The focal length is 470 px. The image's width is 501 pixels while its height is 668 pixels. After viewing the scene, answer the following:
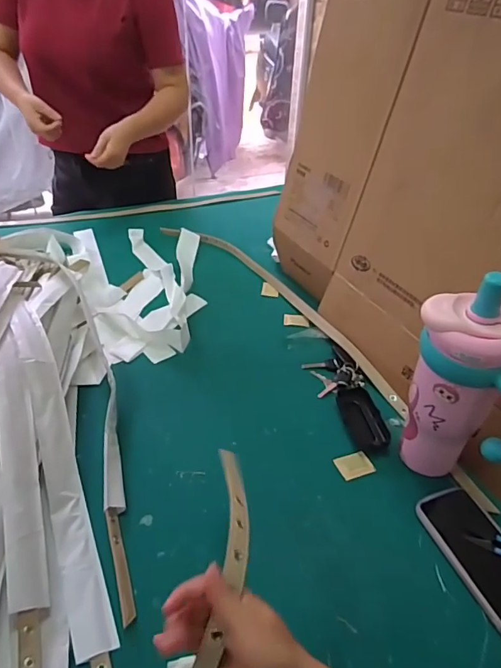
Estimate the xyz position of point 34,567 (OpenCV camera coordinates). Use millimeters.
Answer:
(-237, 257, 496)

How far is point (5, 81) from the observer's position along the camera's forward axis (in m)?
1.131

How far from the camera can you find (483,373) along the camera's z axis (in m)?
0.514

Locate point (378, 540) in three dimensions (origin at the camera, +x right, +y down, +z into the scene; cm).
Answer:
(15.6, 25.4, 57.6)

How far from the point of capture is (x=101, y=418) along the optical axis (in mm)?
695

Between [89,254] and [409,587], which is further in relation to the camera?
[89,254]

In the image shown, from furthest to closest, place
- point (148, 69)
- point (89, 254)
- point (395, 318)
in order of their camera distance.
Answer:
point (148, 69) > point (89, 254) > point (395, 318)

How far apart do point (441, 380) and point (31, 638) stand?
1.690 ft

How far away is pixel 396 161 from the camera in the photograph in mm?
735

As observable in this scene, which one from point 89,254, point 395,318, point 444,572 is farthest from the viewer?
point 89,254

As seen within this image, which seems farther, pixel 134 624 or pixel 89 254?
pixel 89 254

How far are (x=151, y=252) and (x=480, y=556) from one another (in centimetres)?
88.4

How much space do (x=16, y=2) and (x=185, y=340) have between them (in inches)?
39.84

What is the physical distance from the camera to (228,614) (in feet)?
1.197

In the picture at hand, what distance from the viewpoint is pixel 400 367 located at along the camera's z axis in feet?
2.527

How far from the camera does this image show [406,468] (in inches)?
26.55

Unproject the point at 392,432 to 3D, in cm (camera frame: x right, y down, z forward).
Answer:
(21.5, 15.0, 71.9)

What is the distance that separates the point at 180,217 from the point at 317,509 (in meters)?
0.928

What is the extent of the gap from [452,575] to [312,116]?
2.524ft

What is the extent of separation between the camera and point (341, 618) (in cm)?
52.0

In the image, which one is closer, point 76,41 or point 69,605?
point 69,605

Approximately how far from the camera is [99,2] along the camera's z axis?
3.644ft

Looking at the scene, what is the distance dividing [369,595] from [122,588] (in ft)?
0.920
